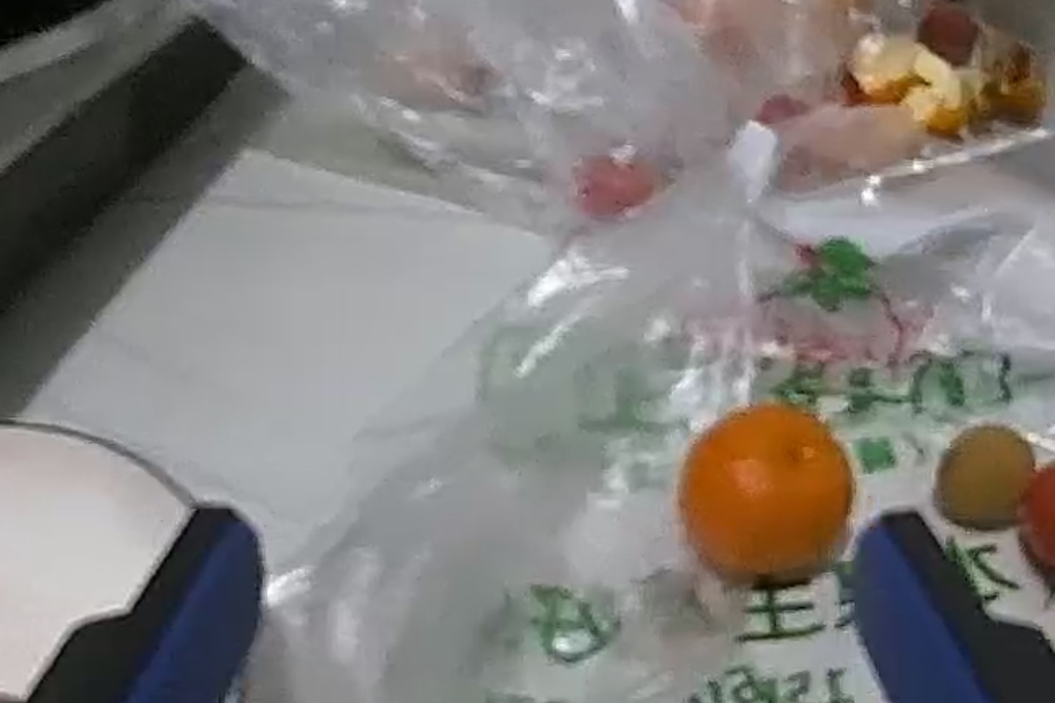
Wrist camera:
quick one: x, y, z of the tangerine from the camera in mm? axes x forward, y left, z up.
(211, -46, -49)
